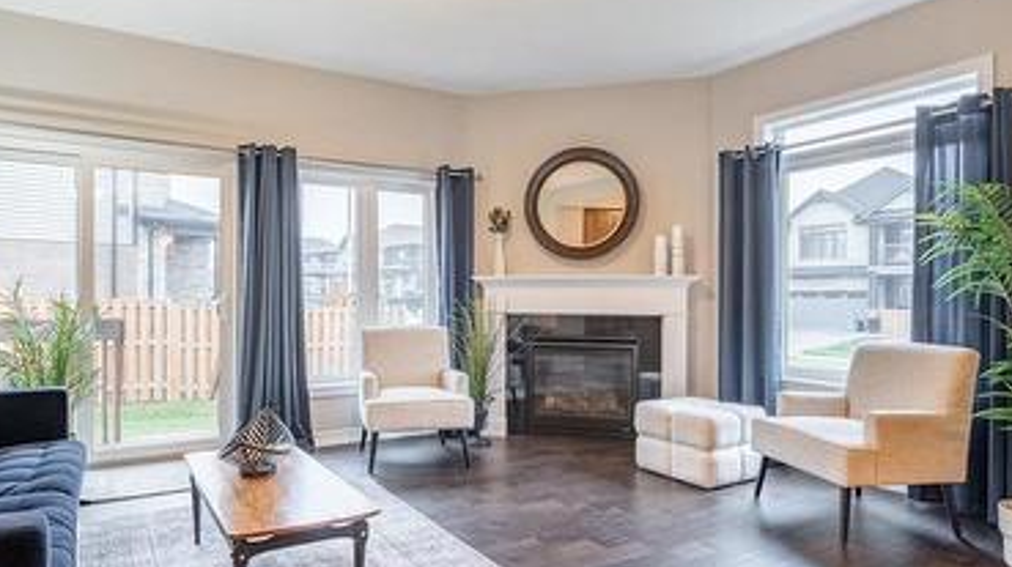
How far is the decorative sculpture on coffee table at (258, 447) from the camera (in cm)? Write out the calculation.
Opposite edges: (282, 419), (237, 471)
Actual span ≈ 27.4 cm
Span in the image = sqrt((282 - 237)^2 + (471 - 419)^2) = 69 px
Focal length ≈ 640 px
Depth = focal length * actual span / span in the image = 640 * 27.4 / 69 = 254.1 cm
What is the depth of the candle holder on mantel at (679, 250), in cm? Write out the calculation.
Opposite edges: (678, 224), (678, 276)
Actual span ≈ 36.5 cm
Span in the image = 276 - 224 = 52 px
Depth = focal length * actual span / span in the image = 640 * 36.5 / 52 = 449.2 cm
